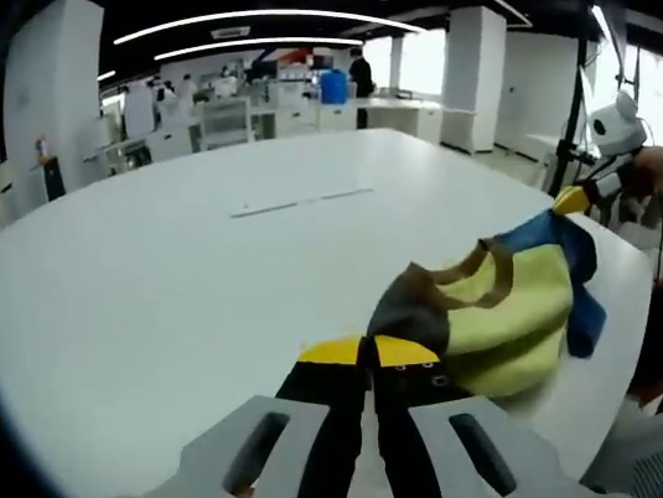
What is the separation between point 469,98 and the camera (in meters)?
3.366

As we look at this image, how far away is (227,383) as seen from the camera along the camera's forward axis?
0.209 metres

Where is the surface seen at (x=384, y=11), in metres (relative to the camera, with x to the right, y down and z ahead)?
(0.928, -4.956, 3.765)

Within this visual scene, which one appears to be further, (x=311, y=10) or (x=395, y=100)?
(x=311, y=10)

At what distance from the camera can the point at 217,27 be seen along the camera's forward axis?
4.013 metres

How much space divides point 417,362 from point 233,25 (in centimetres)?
689.1

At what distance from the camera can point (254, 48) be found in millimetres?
5077

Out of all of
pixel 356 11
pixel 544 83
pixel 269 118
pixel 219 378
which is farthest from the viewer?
pixel 356 11

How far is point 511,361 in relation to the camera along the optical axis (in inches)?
5.40

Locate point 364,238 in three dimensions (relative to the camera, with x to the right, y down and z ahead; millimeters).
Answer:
(50, -16, 394)

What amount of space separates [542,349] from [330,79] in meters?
2.810

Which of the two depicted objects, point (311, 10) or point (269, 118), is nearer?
point (269, 118)

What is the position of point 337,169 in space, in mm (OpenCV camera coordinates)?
(13, -203, 649)

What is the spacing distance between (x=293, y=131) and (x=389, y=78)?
15.629 feet

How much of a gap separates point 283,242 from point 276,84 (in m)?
2.222

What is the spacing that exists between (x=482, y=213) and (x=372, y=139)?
60.9 cm

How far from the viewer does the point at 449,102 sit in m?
3.772

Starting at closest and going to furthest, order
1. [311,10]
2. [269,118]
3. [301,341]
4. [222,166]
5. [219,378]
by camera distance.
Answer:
[219,378] → [301,341] → [222,166] → [269,118] → [311,10]

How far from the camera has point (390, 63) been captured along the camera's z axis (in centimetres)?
518.1

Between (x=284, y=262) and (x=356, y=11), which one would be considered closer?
(x=284, y=262)

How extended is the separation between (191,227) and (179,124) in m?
2.001

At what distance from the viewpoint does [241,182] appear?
0.589 metres

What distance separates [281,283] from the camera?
0.320 metres
